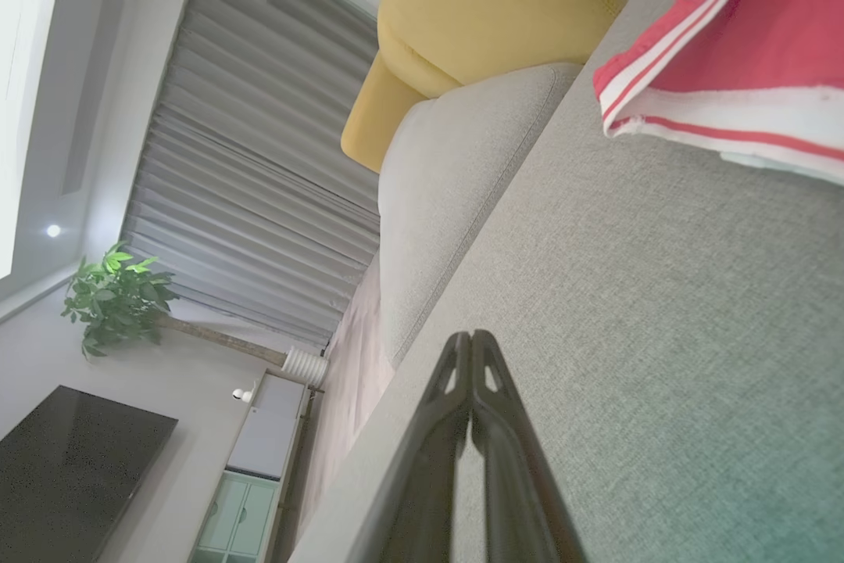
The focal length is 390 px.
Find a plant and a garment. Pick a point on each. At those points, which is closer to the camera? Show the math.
Plant: at (114, 301), depth ≈ 262.8 cm
Garment: at (795, 69), depth ≈ 11.3 cm
Depths: 11.3 < 262.8
Closer: garment
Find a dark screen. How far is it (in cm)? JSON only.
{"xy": [53, 470], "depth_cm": 187.3}
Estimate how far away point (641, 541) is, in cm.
13.1
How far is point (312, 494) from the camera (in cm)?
210.4
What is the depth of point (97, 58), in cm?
243.5
